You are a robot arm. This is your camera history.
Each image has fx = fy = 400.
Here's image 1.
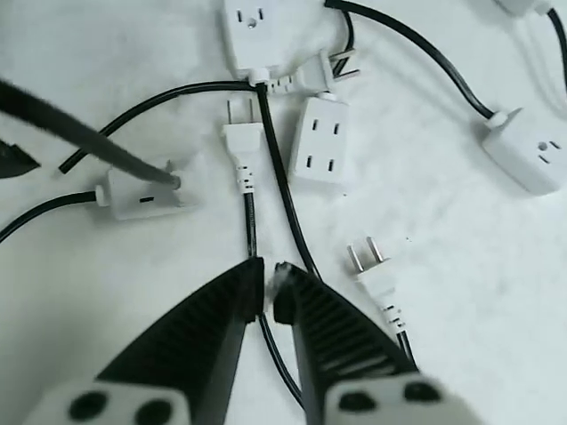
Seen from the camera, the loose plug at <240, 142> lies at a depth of 9 in.
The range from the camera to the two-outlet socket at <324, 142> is 9 in.
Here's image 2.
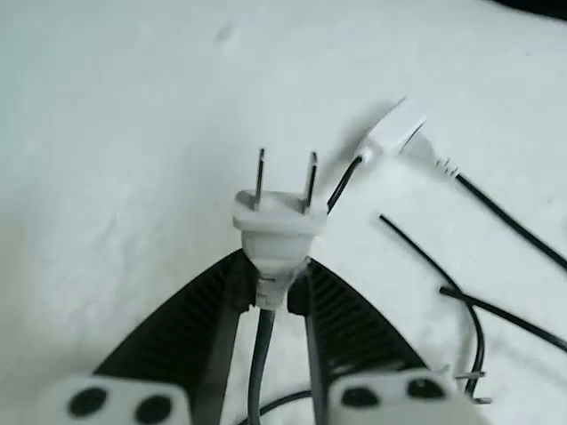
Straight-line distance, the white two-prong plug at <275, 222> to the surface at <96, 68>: 12 in.
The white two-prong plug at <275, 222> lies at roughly 5 in from the camera.
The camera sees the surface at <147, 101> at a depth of 13 in.
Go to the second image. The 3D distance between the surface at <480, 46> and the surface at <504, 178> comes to 4 in.
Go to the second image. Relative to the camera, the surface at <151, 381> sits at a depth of 3 in.
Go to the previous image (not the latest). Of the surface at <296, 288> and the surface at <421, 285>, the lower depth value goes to the surface at <296, 288>.
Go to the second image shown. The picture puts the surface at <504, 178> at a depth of 10 in.
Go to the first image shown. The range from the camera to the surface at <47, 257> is 8 in.
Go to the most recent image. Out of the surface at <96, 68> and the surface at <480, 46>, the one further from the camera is the surface at <96, 68>.
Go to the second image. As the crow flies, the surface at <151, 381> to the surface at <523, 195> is 10 in.
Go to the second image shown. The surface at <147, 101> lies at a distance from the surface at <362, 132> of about 7 in.
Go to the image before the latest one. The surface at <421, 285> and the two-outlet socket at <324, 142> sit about 4 in from each other.
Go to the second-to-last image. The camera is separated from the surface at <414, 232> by 9 in.
